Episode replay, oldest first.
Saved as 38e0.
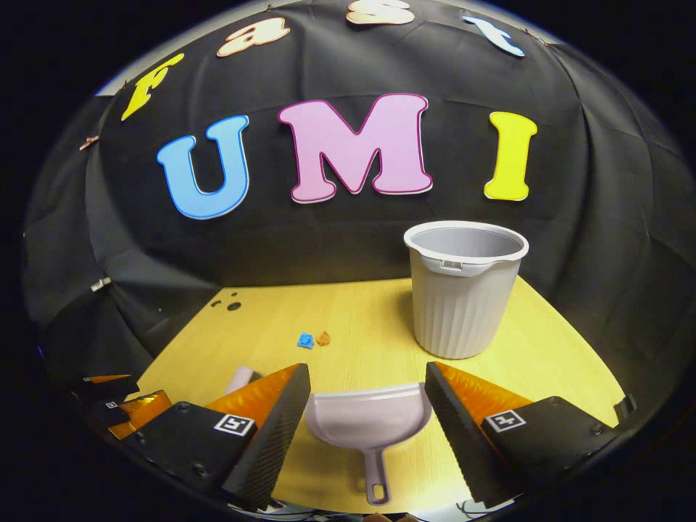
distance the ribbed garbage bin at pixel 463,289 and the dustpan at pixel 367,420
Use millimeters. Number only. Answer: 275
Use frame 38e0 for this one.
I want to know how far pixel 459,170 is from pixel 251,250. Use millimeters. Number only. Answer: 662
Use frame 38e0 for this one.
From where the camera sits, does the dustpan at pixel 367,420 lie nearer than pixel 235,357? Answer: yes
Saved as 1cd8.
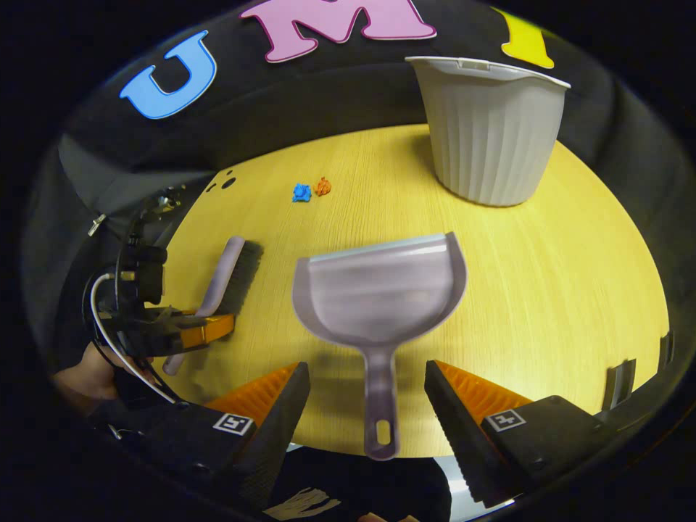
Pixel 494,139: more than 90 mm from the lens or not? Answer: yes
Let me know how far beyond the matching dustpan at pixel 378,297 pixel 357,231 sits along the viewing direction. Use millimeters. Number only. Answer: 75
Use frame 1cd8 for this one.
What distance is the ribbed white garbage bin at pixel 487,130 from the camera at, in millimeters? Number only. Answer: 185
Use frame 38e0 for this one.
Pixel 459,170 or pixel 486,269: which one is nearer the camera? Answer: pixel 486,269
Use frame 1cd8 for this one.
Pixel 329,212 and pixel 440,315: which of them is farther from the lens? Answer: pixel 329,212
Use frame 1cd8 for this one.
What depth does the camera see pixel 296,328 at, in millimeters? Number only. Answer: 276
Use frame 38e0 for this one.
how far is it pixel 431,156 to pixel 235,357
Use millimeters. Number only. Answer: 736
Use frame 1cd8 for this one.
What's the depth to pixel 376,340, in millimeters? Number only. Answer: 232
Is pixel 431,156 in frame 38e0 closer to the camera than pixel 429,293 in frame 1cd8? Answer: no
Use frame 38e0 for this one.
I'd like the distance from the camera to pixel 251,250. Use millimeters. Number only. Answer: 686
